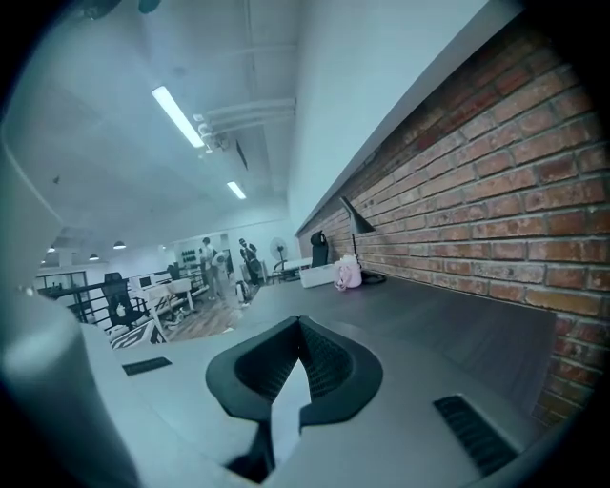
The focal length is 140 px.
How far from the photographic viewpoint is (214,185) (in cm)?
348.6

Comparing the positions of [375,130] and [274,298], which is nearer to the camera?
[375,130]

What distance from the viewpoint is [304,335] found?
9.6 cm

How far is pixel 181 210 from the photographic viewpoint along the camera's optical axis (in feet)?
13.35

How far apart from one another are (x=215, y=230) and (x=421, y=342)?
16.568ft

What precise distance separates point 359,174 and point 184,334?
291.9 centimetres

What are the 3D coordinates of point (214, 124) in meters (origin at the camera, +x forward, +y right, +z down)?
(1.360, -1.150, -1.565)

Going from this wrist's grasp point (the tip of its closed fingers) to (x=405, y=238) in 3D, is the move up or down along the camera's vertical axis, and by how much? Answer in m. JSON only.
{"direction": "up", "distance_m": 0.083}

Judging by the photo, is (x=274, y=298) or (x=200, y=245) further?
(x=200, y=245)

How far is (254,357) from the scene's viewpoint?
0.214 ft

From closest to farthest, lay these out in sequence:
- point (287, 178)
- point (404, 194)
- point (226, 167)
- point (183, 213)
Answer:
1. point (404, 194)
2. point (226, 167)
3. point (287, 178)
4. point (183, 213)

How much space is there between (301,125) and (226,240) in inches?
154.10

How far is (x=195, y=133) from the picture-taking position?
1396mm

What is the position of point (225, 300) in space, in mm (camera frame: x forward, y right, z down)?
(3130, -1905, 1355)

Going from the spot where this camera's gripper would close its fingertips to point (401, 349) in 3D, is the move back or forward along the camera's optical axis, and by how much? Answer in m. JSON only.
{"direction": "forward", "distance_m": 0.135}

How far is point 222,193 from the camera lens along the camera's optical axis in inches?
157.79

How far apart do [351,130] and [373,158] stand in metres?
0.20

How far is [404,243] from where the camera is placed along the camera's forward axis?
2.000 feet

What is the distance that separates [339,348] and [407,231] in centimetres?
70.0

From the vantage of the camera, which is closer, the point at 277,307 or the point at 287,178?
the point at 277,307

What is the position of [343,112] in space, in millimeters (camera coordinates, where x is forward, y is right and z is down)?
(604, 216, -717)

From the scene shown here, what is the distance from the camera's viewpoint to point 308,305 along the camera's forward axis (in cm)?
61.2

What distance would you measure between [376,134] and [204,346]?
103.1 centimetres

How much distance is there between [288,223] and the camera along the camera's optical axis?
4358 millimetres

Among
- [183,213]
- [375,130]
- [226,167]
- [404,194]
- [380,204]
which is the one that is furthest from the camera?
[183,213]

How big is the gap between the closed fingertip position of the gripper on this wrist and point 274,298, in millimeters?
744

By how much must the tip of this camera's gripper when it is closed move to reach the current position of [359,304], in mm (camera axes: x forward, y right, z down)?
(407, 224, 177)
